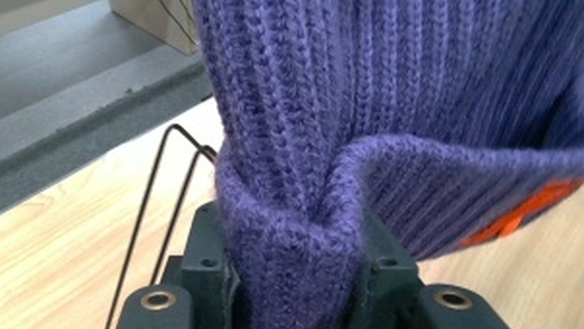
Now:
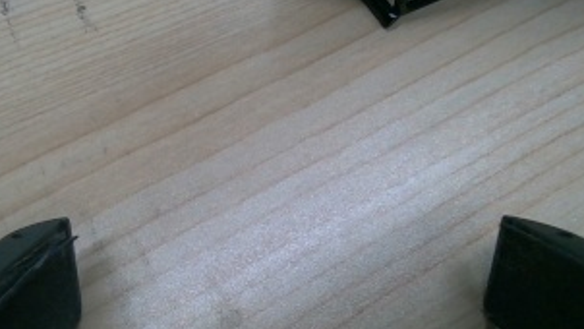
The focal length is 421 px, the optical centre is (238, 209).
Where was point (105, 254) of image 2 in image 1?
out of view
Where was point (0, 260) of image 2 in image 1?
on the gripper
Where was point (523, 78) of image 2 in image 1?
out of view
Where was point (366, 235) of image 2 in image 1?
out of view
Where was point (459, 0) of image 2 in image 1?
out of view
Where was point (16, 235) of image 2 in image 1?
on the gripper
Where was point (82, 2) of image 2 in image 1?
out of view
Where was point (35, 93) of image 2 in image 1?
out of view
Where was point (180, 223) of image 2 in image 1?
out of view
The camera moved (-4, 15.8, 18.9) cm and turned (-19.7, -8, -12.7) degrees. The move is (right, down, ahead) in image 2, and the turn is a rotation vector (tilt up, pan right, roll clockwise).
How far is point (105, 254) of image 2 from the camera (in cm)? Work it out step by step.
Same point in image 1: out of view, so can't triangulate
Depth by eye ≈ 10.3 cm
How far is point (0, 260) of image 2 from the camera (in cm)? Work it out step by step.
Same point in image 1: it moves with the camera, so can't triangulate
Depth by eye ≈ 7.0 cm
